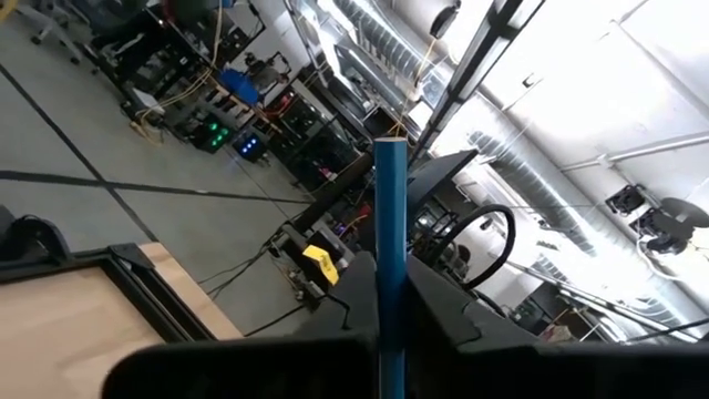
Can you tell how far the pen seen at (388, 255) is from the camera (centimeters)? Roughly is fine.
I'd estimate 9 centimeters.
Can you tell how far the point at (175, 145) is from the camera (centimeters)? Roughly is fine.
I'd estimate 401 centimeters.
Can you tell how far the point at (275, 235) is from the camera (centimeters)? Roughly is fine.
I'd estimate 112 centimeters.
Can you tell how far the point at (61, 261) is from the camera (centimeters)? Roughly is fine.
I'd estimate 47 centimeters.
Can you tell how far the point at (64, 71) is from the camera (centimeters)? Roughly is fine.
I'd estimate 324 centimeters.
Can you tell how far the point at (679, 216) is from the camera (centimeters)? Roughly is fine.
I'd estimate 226 centimeters.
